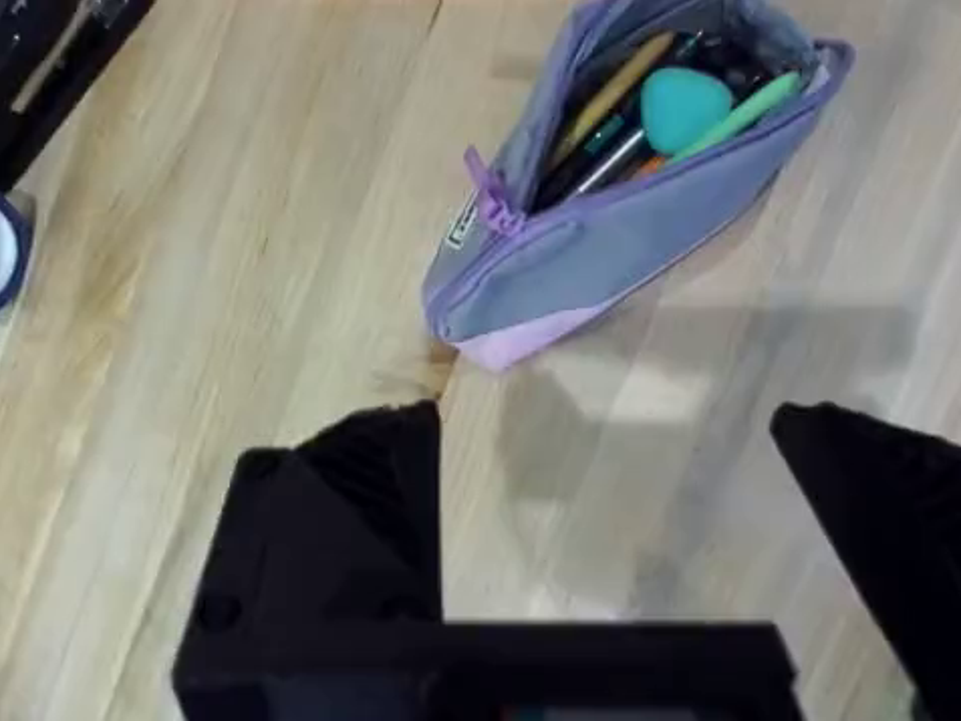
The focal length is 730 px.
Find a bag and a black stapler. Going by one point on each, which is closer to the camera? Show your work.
Bag: pixel (530, 270), depth: about 33.5 cm
Black stapler: pixel (59, 35), depth: about 48.2 cm
Comparison: 33.5 < 48.2
Answer: bag
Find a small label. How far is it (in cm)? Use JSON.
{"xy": [454, 240], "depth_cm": 36.8}
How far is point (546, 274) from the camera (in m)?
0.341
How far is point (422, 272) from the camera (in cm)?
43.0
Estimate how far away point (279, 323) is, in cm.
46.0
